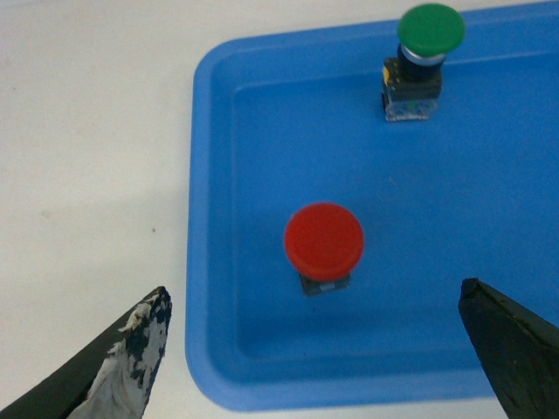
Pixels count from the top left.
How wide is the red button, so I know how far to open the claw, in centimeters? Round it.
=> 4 centimeters.
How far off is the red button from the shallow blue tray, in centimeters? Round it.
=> 11 centimeters.
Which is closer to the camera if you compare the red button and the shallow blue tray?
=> The red button.
